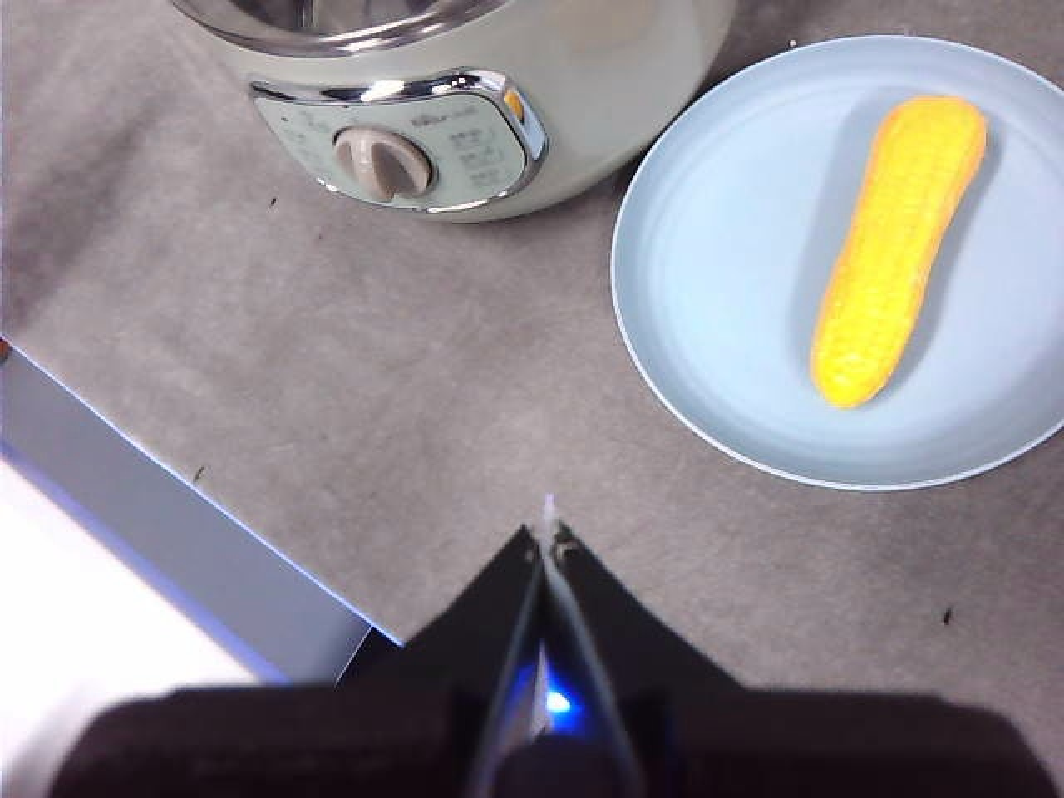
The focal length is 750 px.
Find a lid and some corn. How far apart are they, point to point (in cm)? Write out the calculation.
Lid: pixel (286, 32), depth ~ 27.5 cm
Corn: pixel (928, 145), depth ~ 29.2 cm
Offset in the image plane ~ 24.5 cm
Depth offset = 29.2 - 27.5 = 1.7 cm
Total distance = sqrt(offset in the image plane**2 + depth offset**2) = sqrt(24.5**2 + 1.7**2) = 24.6 cm
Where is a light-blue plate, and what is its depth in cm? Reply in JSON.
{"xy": [737, 208], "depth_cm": 34.5}
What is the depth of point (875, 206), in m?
0.293
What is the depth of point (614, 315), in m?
0.352
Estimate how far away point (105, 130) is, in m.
0.484
